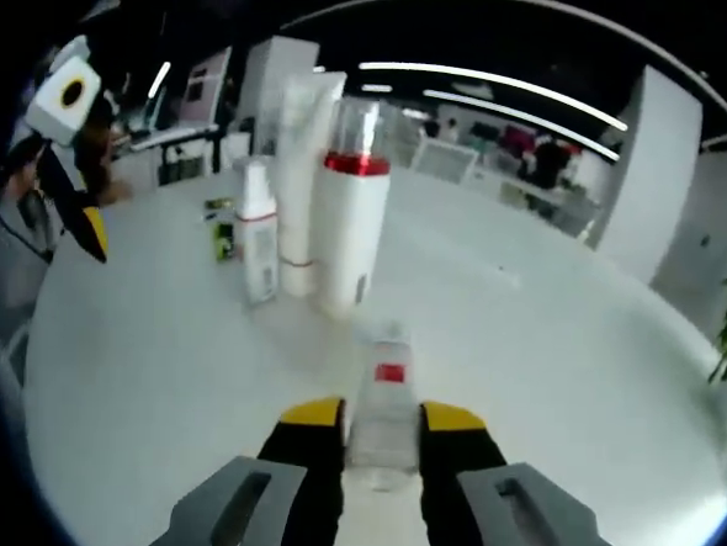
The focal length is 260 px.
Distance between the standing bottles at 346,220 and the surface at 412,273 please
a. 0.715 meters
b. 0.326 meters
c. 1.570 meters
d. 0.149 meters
d
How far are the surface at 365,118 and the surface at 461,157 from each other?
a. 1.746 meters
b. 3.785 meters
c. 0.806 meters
a
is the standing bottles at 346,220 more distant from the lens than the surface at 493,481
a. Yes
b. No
a
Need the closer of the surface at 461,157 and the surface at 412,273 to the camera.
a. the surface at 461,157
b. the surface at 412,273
b
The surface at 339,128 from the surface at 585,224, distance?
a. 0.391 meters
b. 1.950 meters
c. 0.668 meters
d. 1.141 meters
b
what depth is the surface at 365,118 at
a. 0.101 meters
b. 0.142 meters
b
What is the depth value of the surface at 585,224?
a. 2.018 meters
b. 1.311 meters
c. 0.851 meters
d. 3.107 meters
b
